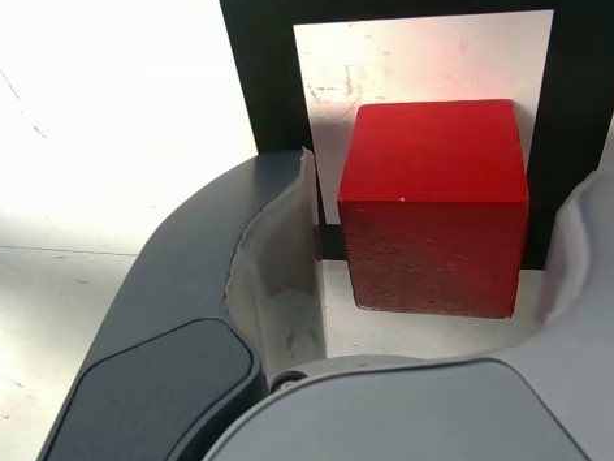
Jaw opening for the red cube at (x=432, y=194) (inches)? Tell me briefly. Edge to edge, the red cube at (x=432, y=194) spans 1.5in.
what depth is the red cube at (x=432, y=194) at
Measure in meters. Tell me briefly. The red cube at (x=432, y=194) is at a depth of 0.109m.
